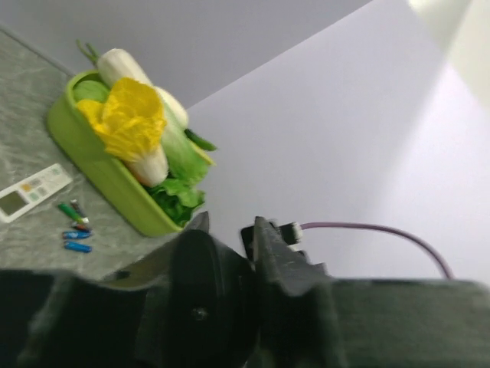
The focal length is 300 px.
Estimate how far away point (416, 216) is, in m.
0.755
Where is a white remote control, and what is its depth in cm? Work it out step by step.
Pixel: (23, 195)
Edges: (22, 180), (37, 203)
Apparent size = √((37 - 22)² + (203 - 180)²) = 27 px
Actual size ≈ 3.5 cm
Distance from the camera = focal length · actual size / apparent size = 300 · 3.5 / 27 = 38.9 cm
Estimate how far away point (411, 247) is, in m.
0.741
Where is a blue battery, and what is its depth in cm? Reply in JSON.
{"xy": [72, 245], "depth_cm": 42.0}
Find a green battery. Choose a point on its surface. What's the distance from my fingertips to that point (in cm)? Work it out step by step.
Where the fingertips would meet: pixel (232, 221), depth ≈ 14.9 cm
Green battery: pixel (65, 208), depth ≈ 44.2 cm
Forward = object depth - fingertip depth = 44.2 - 14.9 = 29.3 cm
Right of the fingertips ≈ -26.0 cm
Down from the fingertips ≈ 1.6 cm
Distance = √(forward² + right² + down²) = √(29.3² + (-26.0)² + 1.6²) = 39.2 cm
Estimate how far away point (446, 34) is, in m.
0.817
